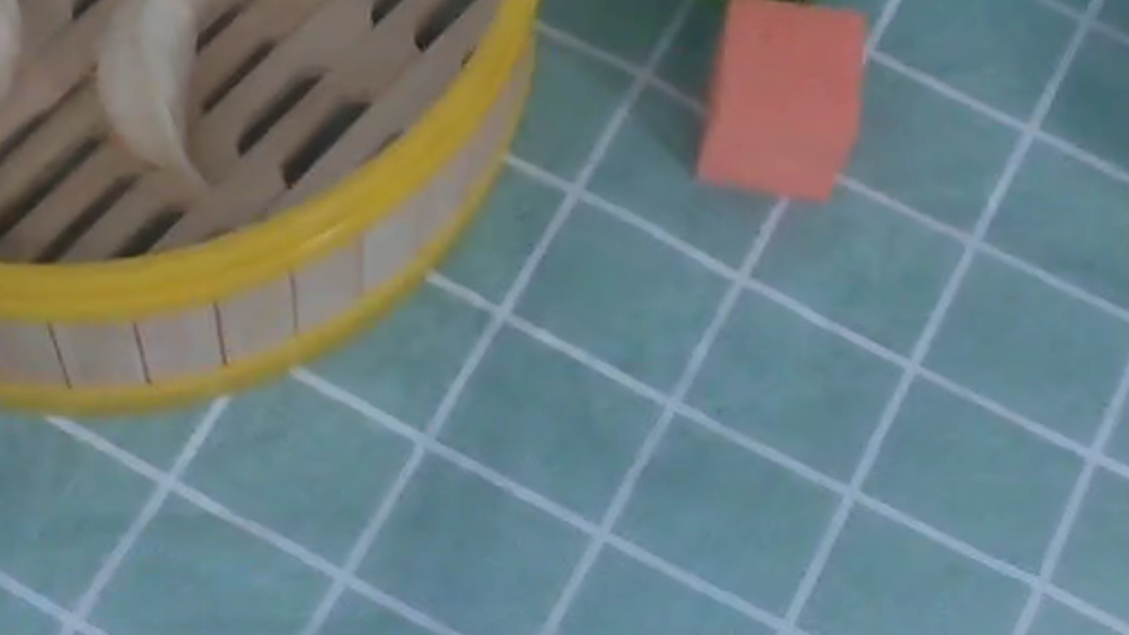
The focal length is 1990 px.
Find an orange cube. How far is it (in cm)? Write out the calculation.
Pixel: (789, 47)
Edges: (770, 192), (801, 5)
Apparent size = √((801 − 770)² + (192 − 5)²) = 190 px
True size ≈ 4.7 cm
Distance from the camera = focal length × true size ÷ apparent size = 1990 × 4.7 ÷ 190 = 49.2 cm
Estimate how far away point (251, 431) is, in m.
0.484
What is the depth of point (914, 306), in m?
0.507
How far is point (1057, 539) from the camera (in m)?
0.480
